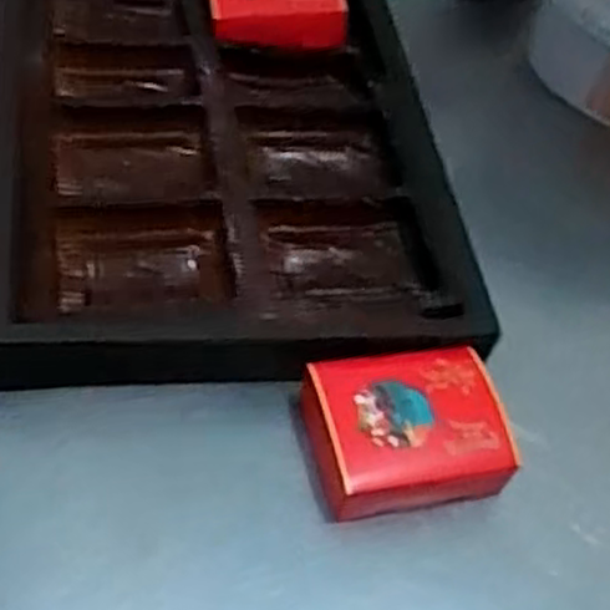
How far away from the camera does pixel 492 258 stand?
101.1cm

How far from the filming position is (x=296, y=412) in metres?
0.59

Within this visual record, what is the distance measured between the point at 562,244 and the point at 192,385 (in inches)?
20.06

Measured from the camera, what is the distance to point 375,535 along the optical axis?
564mm

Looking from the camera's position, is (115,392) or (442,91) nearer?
(115,392)

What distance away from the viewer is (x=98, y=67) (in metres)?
0.76

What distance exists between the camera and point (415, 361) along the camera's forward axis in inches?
23.88

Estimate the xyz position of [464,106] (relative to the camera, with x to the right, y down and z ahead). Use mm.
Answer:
(168, -209, 1000)

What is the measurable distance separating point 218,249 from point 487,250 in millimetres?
445

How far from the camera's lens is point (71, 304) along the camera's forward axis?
603 mm

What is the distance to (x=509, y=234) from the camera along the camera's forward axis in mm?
999

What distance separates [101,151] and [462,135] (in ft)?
1.50

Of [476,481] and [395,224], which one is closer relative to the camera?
[476,481]

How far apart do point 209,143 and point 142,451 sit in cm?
23.9

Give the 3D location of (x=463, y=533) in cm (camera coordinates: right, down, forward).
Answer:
(9.7, 14.0, 58.6)

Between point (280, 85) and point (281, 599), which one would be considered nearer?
point (281, 599)

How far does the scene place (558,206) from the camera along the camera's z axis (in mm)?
977

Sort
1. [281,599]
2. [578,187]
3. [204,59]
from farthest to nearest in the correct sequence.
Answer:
1. [578,187]
2. [204,59]
3. [281,599]

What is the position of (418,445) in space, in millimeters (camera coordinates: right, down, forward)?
(67, 82, 559)

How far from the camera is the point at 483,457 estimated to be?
21.89 inches

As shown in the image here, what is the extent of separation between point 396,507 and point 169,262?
0.720 ft

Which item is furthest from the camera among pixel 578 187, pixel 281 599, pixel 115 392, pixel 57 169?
pixel 578 187

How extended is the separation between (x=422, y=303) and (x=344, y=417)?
0.326ft
